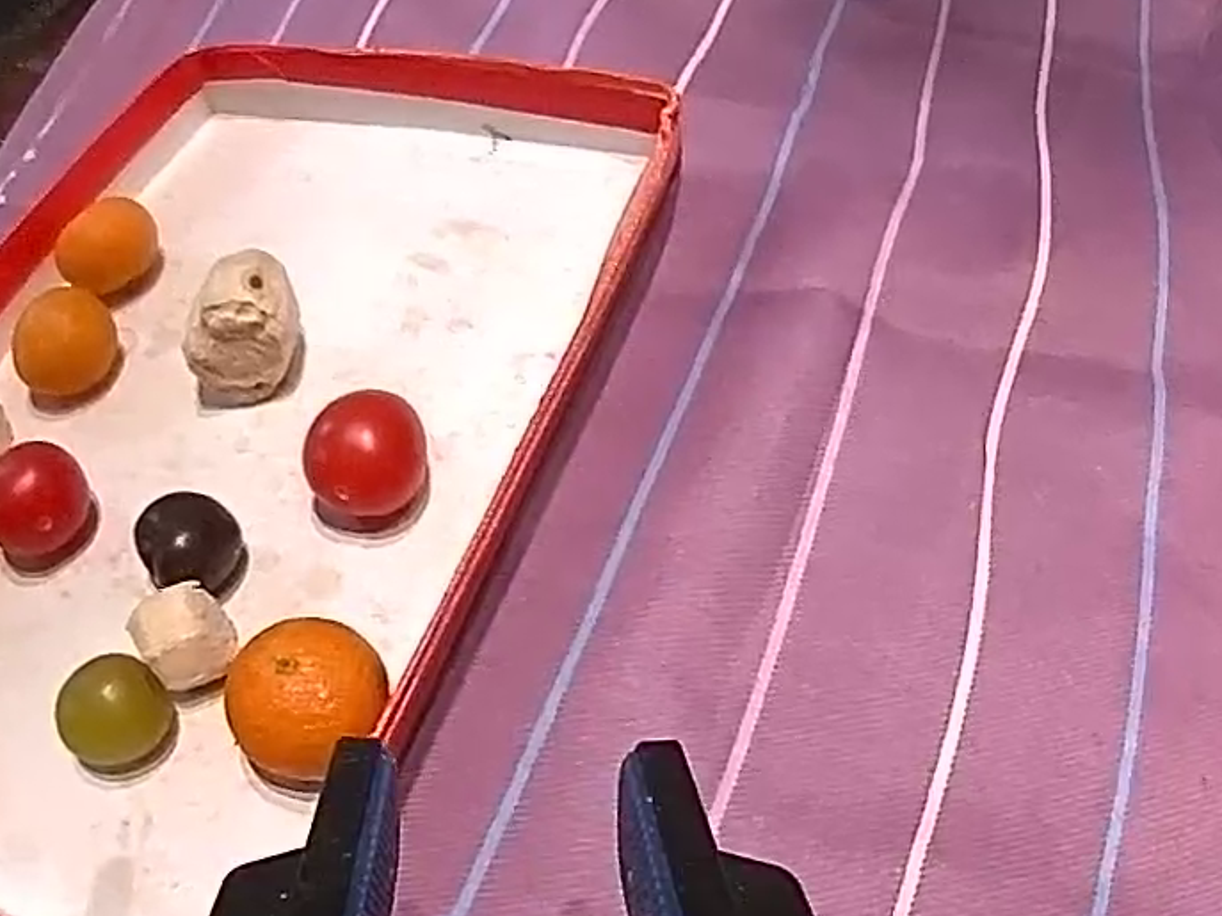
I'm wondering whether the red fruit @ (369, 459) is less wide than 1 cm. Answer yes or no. No
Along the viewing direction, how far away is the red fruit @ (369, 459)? Depth: 26.3 cm.
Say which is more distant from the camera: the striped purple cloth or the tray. That would be the tray.
